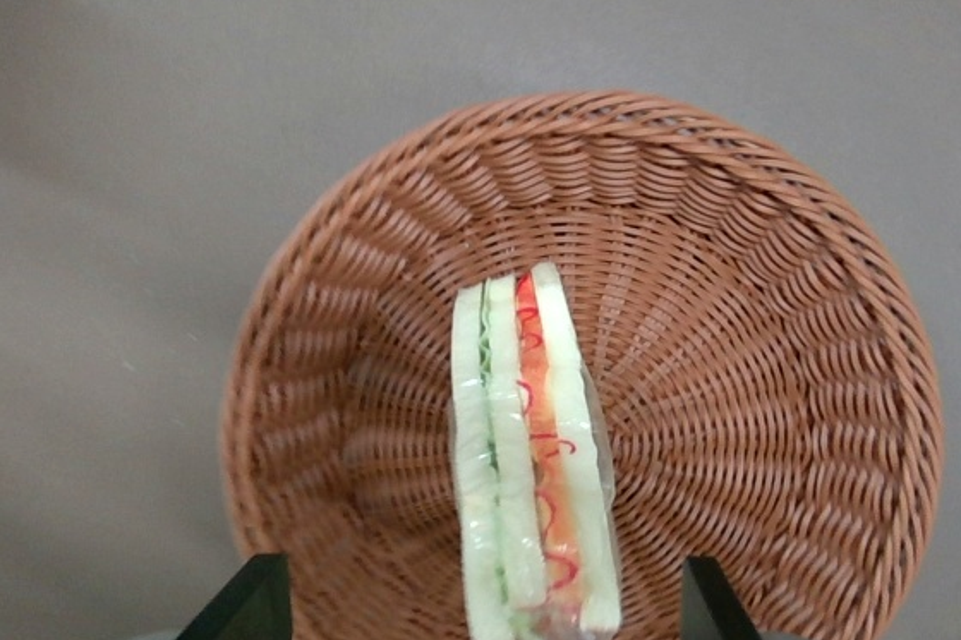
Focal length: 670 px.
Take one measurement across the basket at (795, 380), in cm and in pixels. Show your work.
Physical size ≈ 28.8 cm
Opposite edges: (245, 553), (904, 289)
Size in pixels = √((904 - 245)² + (553 - 289)²) = 710 px
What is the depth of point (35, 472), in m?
0.334
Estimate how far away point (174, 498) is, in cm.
33.4
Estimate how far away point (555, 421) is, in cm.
23.2
